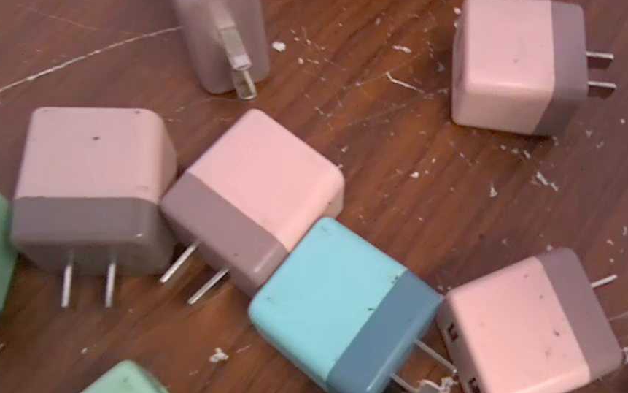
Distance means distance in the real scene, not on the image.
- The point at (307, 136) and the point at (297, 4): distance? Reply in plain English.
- Measured in 3D, the distance from the point at (307, 136) to the point at (297, 4) is 60 mm.
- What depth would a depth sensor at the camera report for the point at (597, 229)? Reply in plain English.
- Looking through the camera, the point at (597, 229) is about 182 mm away.
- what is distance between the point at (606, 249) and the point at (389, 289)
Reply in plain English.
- The real-world distance between the point at (606, 249) and the point at (389, 289) is approximately 97 mm.
